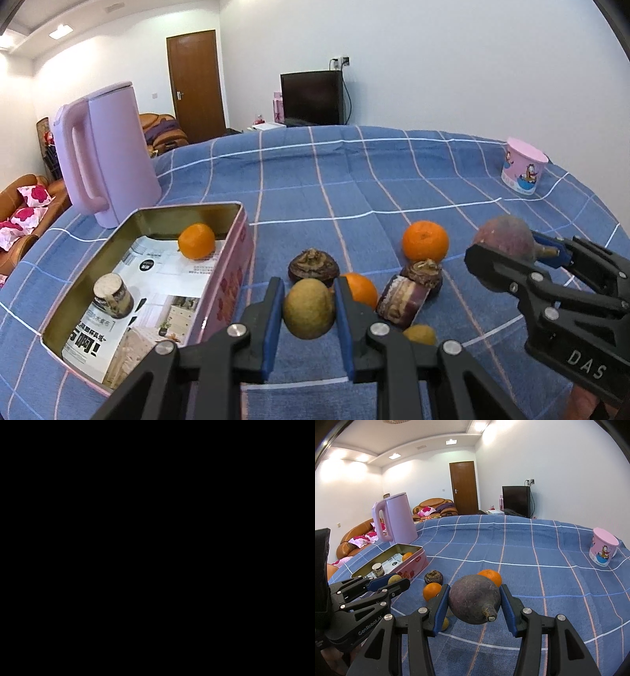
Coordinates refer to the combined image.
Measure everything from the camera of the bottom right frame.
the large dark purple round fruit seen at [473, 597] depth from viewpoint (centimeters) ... 9
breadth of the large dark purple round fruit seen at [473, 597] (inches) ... 2
